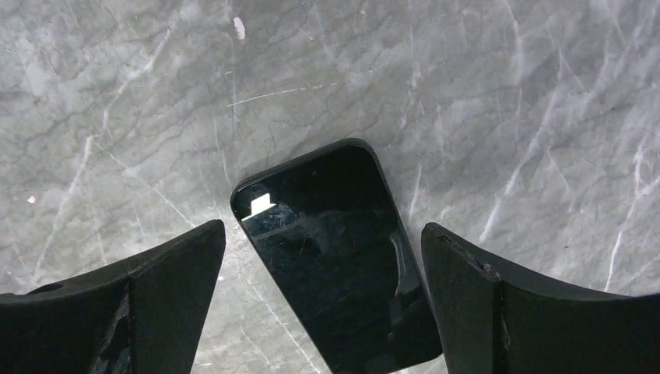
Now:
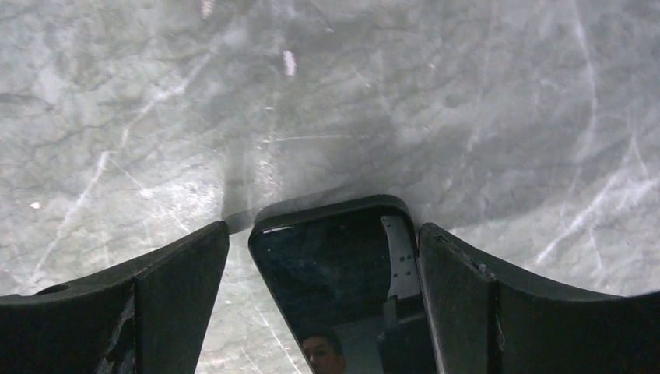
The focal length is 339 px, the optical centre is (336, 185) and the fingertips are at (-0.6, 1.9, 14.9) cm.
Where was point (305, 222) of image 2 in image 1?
[279, 173]
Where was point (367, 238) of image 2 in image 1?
[340, 181]
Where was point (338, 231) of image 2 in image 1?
[311, 177]
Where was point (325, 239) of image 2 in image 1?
[300, 187]
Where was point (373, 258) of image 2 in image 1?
[349, 202]
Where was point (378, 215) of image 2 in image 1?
[346, 156]
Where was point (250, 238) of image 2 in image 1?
[229, 201]
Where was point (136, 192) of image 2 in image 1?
[121, 173]
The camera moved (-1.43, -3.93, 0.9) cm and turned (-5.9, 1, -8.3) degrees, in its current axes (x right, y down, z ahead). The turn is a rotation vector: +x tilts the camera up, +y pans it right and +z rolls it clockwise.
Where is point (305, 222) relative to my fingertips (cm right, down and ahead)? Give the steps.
Match in image 1: (279, 173)
Lens distortion: small
Corrected for the turn = (279, 173) rotated by (5.9, -1, 8.3) degrees = (277, 129)
Parallax in y = 129 - 222 = -93 px
Pixels from centre = 129 - 185 = -56 px
Depth = (focal length * move down - pixels from centre * move ahead) / parallax = (339 * (-3.93) - (-56) * 0.9) / (-93) = (-1332.27 - (-50.4)) / (-93) = -1281.87 / (-93) = 13.8 cm
Right of the camera = (x - centre x) * depth / focal length = (305 - 336) * 13.8 / 339 = -1.3 cm
Down from the camera = (y - centre y) * depth / focal length = (222 - 185) * 13.8 / 339 = 1.5 cm
Offset = (right, down, depth) - fingertips = (-1.3, 1.5, 13.8) - (-0.6, 1.9, 14.9) = (-0.7, -0.4, -1.1) cm
Between the fingers? maybe
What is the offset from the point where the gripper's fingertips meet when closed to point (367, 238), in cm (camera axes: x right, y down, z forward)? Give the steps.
Match in image 1: (340, 181)
Lens distortion: small
Corrected for the turn = (340, 181) rotated by (5.9, -1, 8.3) degrees = (337, 146)
Parallax in y = 146 - 238 = -92 px
Pixels from centre = 146 - 185 = -39 px
Depth = (focal length * move down - pixels from centre * move ahead) / parallax = (339 * (-3.93) - (-39) * 0.9) / (-92) = (-1332.27 - (-35.1)) / (-92) = -1297.17 / (-92) = 14.1 cm
Right of the camera = (x - centre x) * depth / focal length = (367 - 336) * 14.1 / 339 = 1.3 cm
Down from the camera = (y - centre y) * depth / focal length = (238 - 185) * 14.1 / 339 = 2.2 cm
Offset = (right, down, depth) - fingertips = (1.3, 2.2, 14.1) - (-0.6, 1.9, 14.9) = (1.9, 0.3, -0.8) cm
Between the fingers? yes
